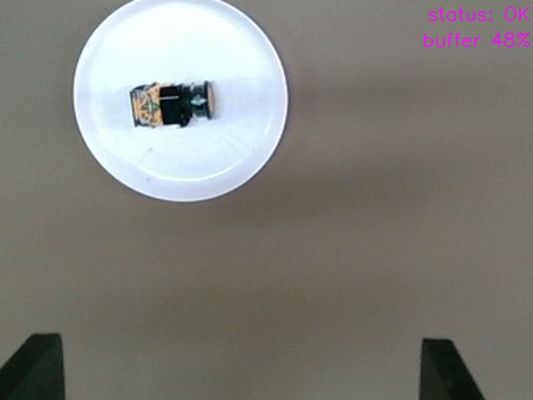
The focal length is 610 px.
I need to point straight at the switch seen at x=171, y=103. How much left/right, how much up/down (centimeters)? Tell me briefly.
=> 8.5 cm to the left and 4.2 cm up should do it.
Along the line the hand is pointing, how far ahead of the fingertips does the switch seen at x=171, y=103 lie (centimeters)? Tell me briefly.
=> Approx. 36.4 cm.
